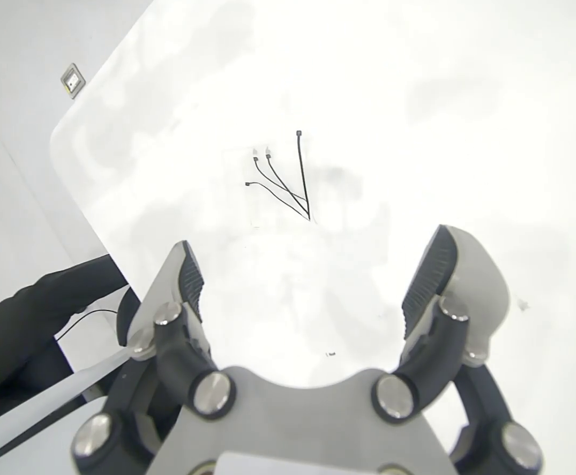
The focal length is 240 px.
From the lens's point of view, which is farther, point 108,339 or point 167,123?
point 108,339

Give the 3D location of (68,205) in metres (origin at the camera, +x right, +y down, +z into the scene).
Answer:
(-1.164, -0.179, 1.368)

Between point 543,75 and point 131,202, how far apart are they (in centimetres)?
47.8

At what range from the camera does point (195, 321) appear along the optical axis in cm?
8.8

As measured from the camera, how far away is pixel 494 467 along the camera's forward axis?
0.055 meters

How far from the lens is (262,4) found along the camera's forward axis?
0.251 metres

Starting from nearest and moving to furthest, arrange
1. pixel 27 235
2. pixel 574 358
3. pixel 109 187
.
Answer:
pixel 574 358
pixel 109 187
pixel 27 235

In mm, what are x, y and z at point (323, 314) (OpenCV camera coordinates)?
(44, 91, 290)

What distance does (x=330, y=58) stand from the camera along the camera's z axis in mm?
239

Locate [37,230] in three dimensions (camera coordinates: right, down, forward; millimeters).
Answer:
(-1403, -50, 1467)

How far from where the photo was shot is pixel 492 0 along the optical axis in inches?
7.44

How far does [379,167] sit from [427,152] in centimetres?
4.8

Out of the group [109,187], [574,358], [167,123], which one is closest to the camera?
[574,358]

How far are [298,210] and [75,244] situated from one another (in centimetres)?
162.4

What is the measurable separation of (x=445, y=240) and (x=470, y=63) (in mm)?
226

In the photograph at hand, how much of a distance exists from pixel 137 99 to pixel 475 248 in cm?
39.7

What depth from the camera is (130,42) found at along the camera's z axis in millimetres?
306

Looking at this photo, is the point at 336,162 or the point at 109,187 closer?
the point at 336,162

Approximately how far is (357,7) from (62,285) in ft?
3.245

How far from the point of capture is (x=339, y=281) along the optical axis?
0.907 feet

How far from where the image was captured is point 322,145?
0.842 ft

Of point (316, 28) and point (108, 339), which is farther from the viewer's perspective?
point (108, 339)

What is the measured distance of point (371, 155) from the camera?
0.242 m
